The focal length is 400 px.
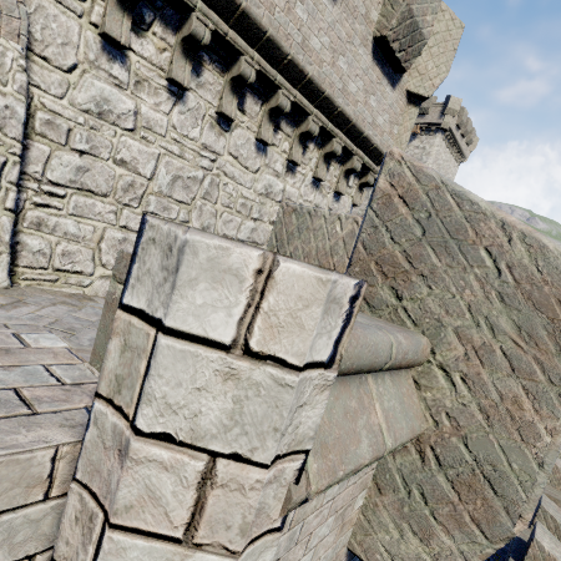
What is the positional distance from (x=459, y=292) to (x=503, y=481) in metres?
0.91

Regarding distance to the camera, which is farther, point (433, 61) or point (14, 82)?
point (433, 61)

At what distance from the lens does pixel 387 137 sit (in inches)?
396

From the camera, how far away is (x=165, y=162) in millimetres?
5749

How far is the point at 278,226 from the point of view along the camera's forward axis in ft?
19.4

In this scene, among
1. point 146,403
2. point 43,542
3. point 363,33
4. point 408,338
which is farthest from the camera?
point 363,33

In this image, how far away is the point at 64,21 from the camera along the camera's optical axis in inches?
168

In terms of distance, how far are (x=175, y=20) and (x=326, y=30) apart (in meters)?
2.99

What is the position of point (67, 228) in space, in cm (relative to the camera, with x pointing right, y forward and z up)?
(-272, 484, 65)

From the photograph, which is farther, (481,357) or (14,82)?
(14,82)

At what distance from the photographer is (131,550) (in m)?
0.89

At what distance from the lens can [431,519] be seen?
2.05 m

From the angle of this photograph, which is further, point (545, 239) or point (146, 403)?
point (545, 239)

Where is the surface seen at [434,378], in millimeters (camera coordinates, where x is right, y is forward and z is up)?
(784, 2150, -515)

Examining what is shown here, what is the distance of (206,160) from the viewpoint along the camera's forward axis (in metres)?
6.34

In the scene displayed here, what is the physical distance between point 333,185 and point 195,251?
8985mm

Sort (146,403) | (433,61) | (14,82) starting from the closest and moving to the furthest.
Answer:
(146,403), (14,82), (433,61)

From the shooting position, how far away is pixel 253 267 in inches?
34.4

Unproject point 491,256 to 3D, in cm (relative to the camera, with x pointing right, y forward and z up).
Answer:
(102, 210, 11)

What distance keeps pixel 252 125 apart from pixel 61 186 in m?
3.48

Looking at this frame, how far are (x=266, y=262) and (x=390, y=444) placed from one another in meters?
1.20

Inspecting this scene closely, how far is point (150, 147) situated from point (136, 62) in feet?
3.34

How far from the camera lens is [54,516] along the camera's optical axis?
3.67ft
